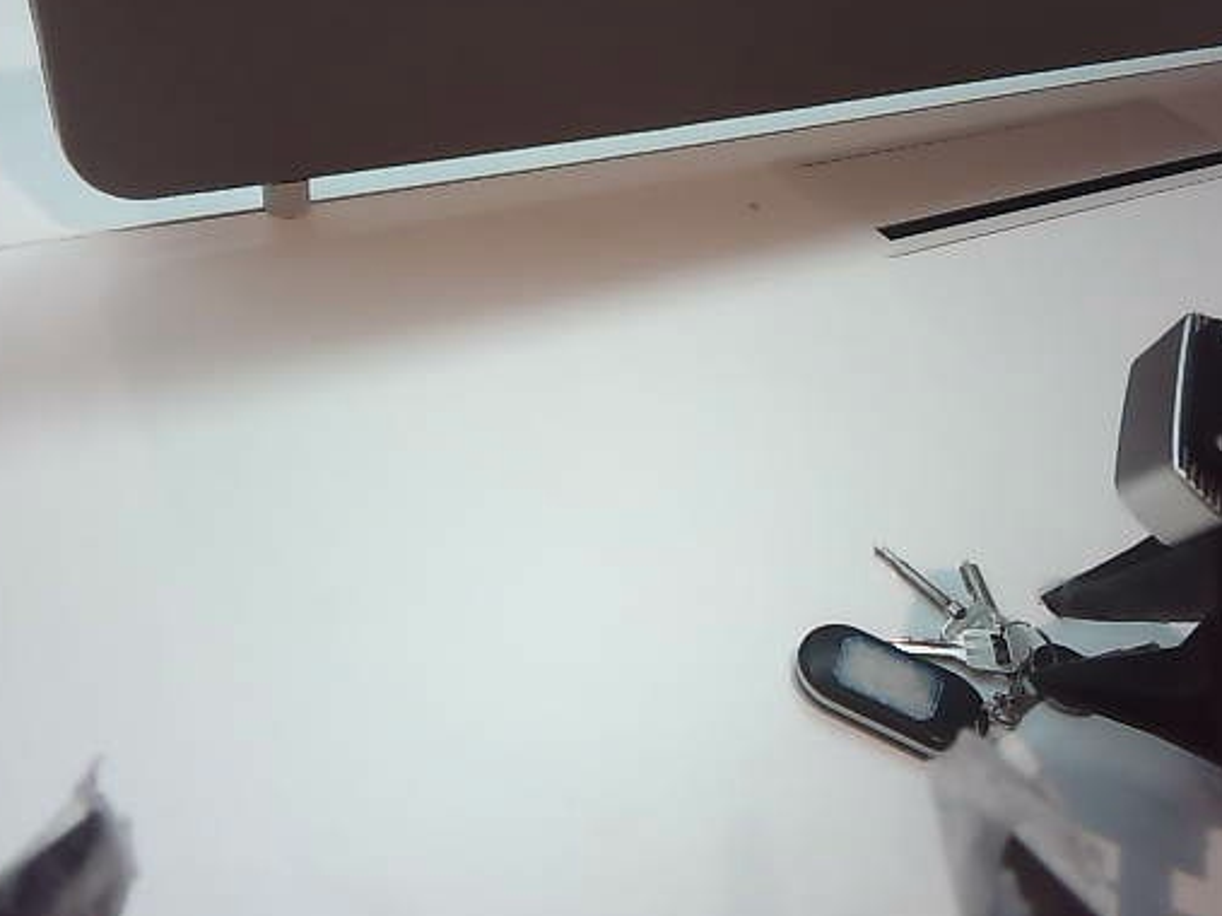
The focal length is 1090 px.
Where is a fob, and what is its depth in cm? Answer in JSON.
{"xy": [890, 690], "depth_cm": 38.7}
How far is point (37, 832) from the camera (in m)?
0.318
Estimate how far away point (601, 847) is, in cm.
34.1
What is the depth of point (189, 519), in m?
0.415
